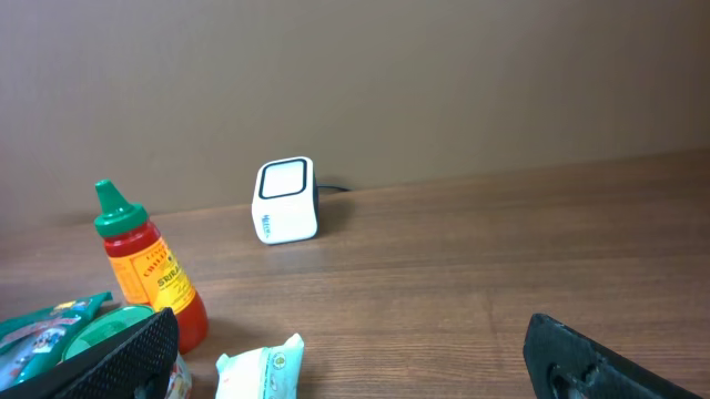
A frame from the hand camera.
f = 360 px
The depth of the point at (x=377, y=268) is 43 centimetres.
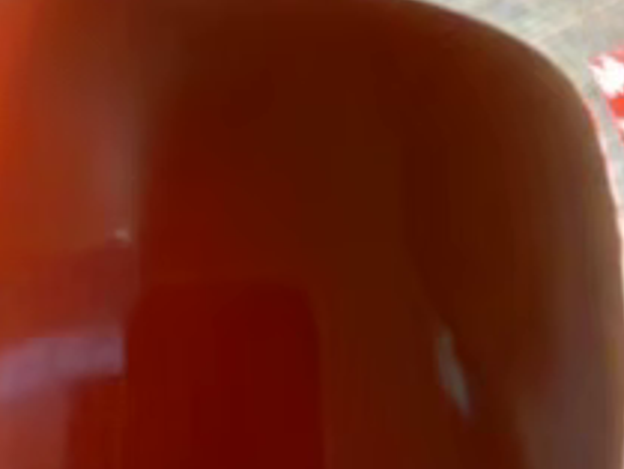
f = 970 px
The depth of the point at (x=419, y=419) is 7 centimetres.
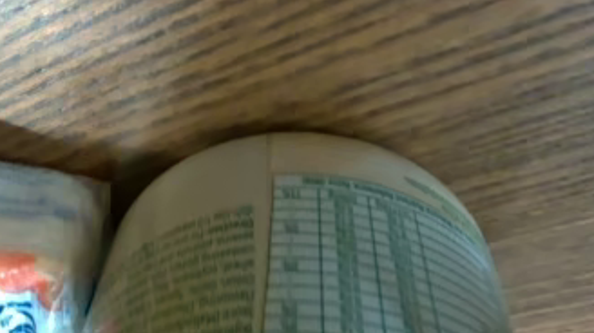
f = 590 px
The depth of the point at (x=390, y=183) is 9 centimetres.
